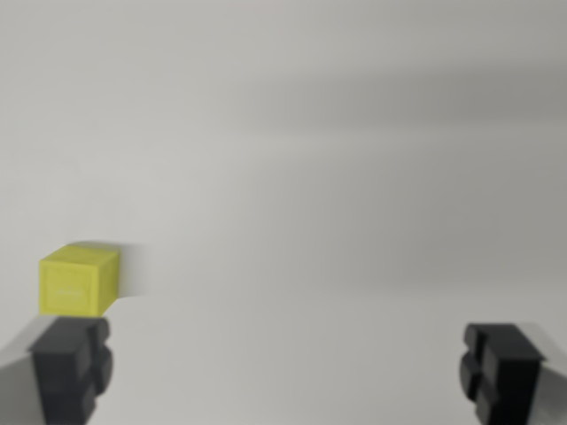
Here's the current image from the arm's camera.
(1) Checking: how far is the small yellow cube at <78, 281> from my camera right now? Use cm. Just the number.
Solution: 41.8
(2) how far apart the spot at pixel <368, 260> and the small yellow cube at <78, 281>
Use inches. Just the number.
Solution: 11.2
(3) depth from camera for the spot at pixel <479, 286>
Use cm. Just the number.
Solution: 48.3
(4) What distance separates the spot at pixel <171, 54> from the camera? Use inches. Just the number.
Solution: 17.0
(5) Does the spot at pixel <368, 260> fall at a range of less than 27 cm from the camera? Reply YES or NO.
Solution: NO
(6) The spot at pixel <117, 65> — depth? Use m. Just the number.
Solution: 0.431
